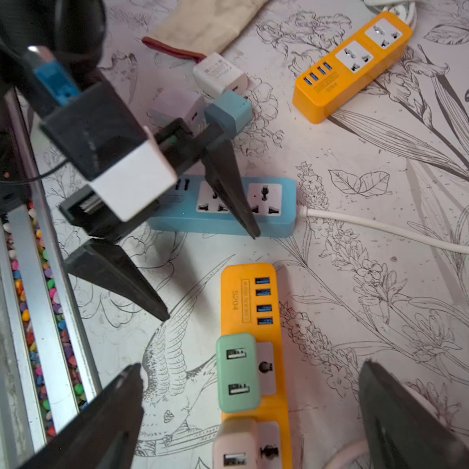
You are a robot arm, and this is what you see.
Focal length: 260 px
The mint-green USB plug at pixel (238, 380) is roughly 25 mm across.
